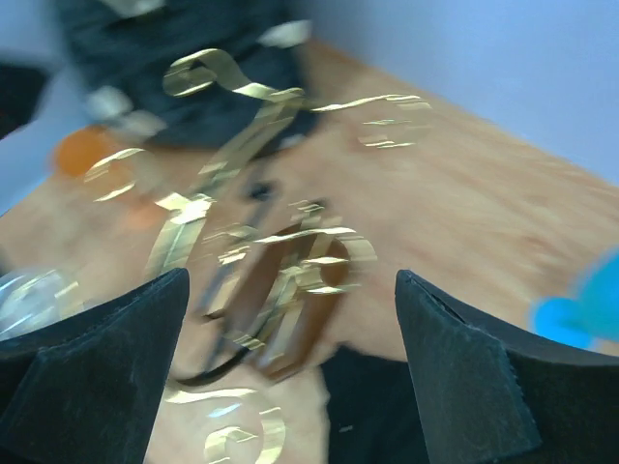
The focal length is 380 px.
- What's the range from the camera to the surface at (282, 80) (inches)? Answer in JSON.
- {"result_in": 22.3}
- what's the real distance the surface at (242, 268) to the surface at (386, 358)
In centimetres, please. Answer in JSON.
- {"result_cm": 24.4}
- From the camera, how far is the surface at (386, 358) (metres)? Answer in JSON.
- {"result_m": 0.458}
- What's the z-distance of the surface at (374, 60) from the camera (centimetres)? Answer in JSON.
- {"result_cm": 69.0}
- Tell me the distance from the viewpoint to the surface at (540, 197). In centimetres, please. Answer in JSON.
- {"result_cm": 54.7}
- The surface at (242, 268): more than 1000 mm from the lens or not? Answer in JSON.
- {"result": false}
